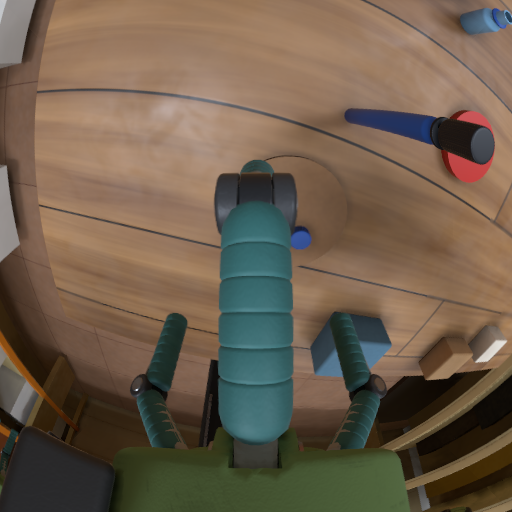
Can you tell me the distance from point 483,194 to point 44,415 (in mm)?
2768

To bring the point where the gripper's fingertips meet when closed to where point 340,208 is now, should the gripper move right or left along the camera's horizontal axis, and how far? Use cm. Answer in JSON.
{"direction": "right", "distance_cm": 6.8}

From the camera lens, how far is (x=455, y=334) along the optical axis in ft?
1.008

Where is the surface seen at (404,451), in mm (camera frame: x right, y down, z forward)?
(2294, 3021, 2573)

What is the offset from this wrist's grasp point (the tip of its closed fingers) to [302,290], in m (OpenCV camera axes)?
(0.046, 0.020, 0.119)

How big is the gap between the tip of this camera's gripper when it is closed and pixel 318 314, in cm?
16.2

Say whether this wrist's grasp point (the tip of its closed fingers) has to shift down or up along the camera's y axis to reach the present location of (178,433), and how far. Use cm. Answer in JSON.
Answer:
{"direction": "down", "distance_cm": 5.8}

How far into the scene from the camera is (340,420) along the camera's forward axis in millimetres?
2388

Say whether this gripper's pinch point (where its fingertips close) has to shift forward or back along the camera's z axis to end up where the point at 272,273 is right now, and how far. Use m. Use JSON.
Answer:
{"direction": "back", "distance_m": 0.090}

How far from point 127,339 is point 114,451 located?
5.854 feet

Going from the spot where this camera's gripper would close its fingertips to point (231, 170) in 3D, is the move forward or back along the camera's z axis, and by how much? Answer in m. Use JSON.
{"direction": "forward", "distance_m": 0.054}

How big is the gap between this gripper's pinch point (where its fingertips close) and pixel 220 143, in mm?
111

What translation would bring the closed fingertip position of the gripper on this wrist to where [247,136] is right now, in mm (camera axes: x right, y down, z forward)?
(-7, -103, 40)

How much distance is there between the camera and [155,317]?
0.278 m

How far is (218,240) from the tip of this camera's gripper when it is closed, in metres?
0.099

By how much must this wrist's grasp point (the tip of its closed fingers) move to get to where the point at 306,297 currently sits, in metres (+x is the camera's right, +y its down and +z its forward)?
(0.051, 0.029, 0.124)

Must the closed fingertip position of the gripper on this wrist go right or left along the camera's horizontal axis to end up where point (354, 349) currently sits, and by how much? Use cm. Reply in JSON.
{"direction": "right", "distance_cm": 5.1}

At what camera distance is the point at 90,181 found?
18.7 cm

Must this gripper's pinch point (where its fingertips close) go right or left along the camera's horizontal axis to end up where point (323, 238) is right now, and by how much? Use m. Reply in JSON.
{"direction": "right", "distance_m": 0.057}

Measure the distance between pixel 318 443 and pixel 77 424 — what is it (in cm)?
305.1
